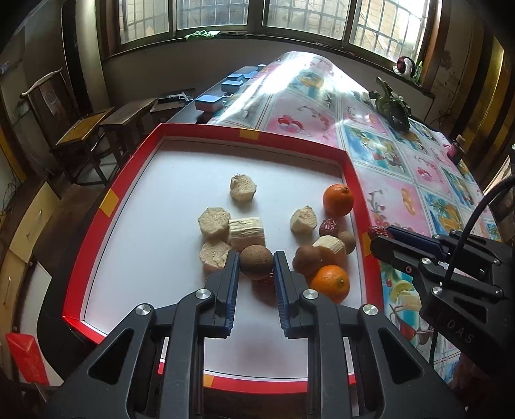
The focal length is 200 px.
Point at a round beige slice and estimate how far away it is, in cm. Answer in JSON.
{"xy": [213, 221], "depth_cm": 16.3}
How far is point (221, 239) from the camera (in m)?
0.162
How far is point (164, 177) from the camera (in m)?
0.214
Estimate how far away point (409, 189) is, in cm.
26.1
